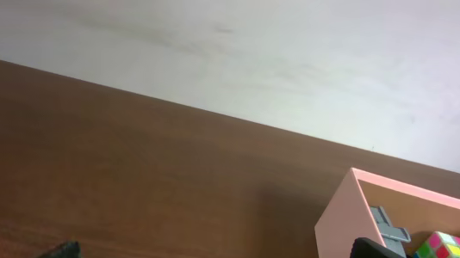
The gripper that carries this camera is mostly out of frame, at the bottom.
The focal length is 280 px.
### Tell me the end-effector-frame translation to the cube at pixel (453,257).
Right by 0.241m, down by 0.148m, forward by 0.140m.

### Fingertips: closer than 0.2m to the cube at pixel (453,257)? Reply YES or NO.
NO.

